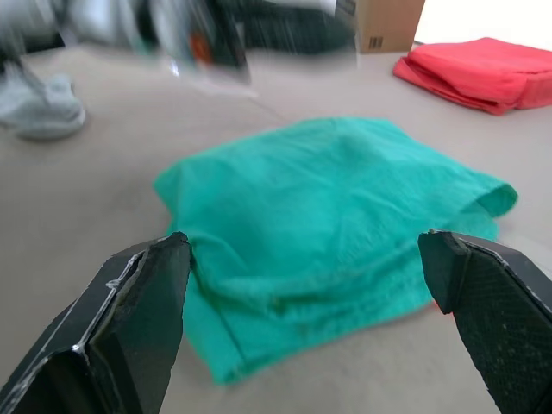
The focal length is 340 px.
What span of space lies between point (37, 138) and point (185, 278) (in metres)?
0.37

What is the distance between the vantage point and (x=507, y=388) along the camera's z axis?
68 millimetres

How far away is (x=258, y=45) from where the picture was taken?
0.19m

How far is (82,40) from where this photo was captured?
0.21m

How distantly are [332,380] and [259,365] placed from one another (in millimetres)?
42

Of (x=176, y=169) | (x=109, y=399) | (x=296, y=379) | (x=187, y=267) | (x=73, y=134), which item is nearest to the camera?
(x=109, y=399)

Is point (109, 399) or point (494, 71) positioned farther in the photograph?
point (494, 71)

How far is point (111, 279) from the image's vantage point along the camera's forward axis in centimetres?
6.7

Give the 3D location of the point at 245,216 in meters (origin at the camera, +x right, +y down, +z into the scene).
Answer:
(-0.020, 0.007, 0.227)

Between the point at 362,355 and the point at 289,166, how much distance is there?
0.15 metres

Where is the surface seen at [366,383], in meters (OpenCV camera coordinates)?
(0.051, 0.098, 0.186)

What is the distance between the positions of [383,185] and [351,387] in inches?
5.42

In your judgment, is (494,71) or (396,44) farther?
(396,44)

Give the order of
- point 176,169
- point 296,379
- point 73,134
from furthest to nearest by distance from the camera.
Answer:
point 73,134, point 176,169, point 296,379

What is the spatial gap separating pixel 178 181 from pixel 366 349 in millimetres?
177

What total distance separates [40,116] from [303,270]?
14.57 inches

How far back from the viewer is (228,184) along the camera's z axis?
0.825ft

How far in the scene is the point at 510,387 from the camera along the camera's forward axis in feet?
0.22

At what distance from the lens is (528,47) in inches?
20.45

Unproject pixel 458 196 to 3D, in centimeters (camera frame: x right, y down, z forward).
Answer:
(13.1, -0.8, 23.8)

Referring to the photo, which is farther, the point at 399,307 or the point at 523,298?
the point at 399,307

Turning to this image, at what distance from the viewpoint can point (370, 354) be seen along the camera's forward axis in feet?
0.65

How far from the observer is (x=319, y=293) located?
0.20 meters
